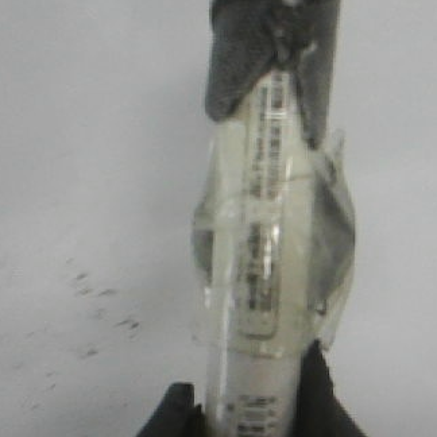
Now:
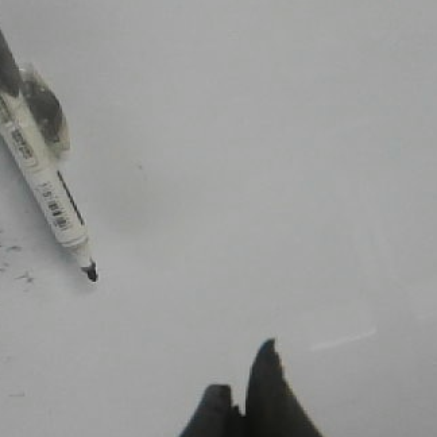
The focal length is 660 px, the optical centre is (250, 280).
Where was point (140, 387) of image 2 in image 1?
hidden
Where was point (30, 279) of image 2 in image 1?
[133, 327]
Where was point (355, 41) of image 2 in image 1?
out of view
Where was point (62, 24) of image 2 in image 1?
out of view
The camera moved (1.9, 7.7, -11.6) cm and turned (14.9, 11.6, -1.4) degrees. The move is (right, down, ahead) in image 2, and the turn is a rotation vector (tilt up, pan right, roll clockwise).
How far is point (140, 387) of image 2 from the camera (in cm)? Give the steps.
Same point in image 1: hidden, so can't triangulate
Depth by eye: about 37.6 cm
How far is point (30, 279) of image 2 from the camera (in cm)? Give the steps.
Same point in image 1: (133, 327)
Lens distortion: small
Without the rotation = (133, 327) rotated by (-14.9, -11.6, 1.4) degrees = (-27, 511)
Parallax in y = 511 - 279 = 232 px
Pixels from centre = 511 - 280 = 231 px
Depth = (focal length * move down - pixels from centre * move ahead) / parallax = (660 * 7.7 - 231 * (-11.6)) / 232 = (5082 - (-2679.6)) / 232 = 7761.6 / 232 = 33.5 cm
